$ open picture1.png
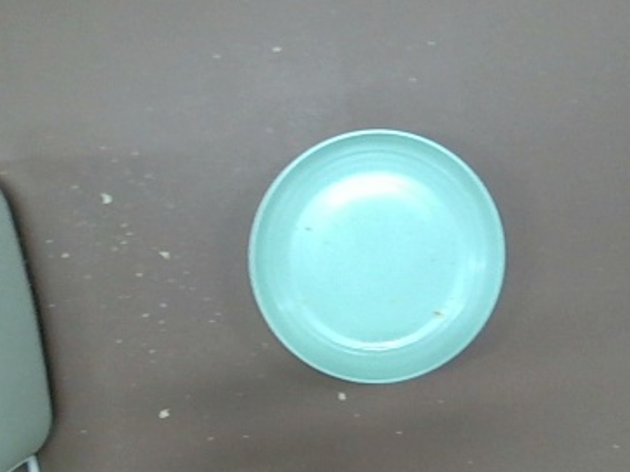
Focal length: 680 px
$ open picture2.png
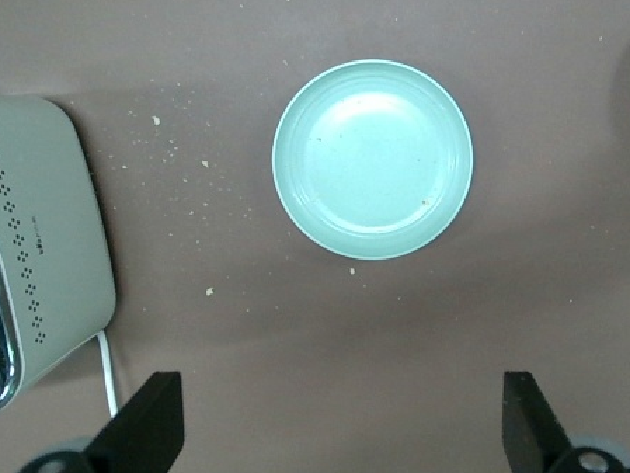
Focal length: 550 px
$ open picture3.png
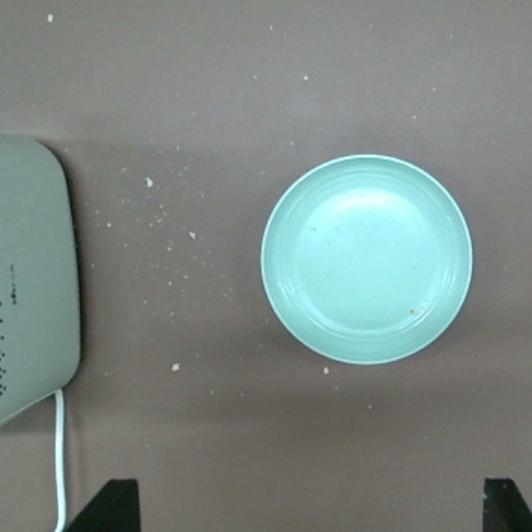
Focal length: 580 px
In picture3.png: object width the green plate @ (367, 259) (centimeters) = 20
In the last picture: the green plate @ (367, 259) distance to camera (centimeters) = 57
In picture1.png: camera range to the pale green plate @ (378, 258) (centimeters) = 55
